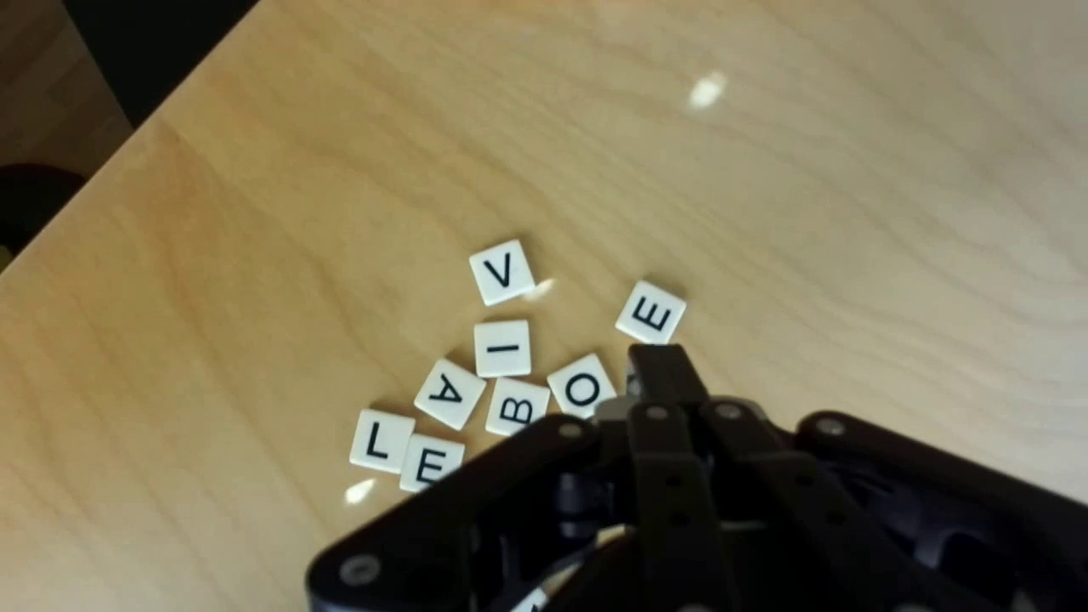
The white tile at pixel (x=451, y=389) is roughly 19 millimetres across.
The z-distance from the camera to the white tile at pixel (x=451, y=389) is 211 millimetres.
